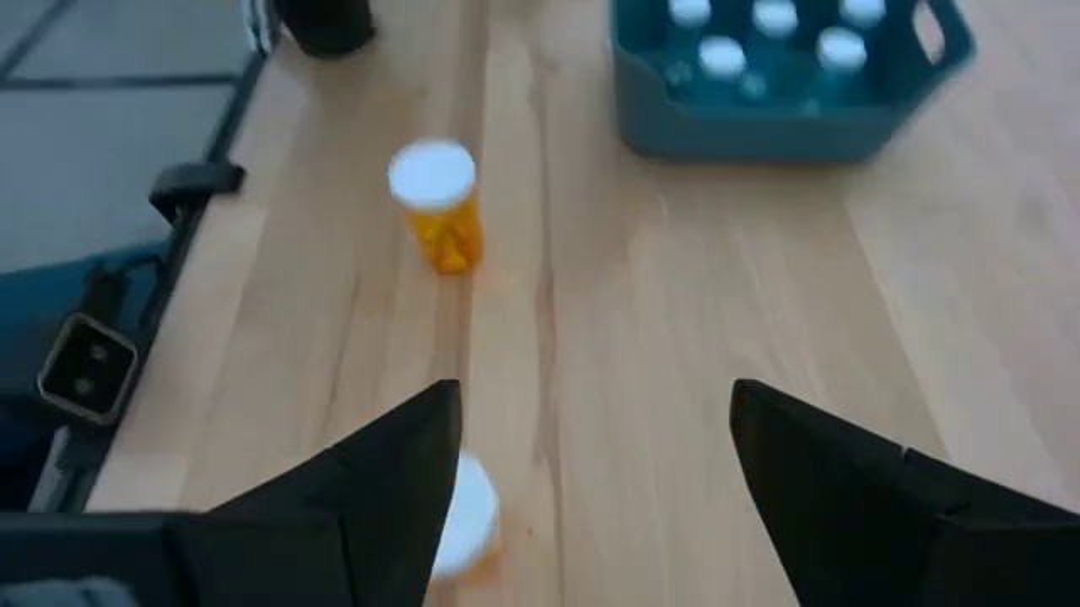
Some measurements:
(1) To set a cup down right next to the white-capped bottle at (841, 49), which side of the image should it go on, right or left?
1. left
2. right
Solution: 2.
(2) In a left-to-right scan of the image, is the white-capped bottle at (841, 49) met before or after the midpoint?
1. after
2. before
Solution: 1.
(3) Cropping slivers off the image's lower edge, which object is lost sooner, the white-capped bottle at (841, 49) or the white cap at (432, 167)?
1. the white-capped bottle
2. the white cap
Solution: 2.
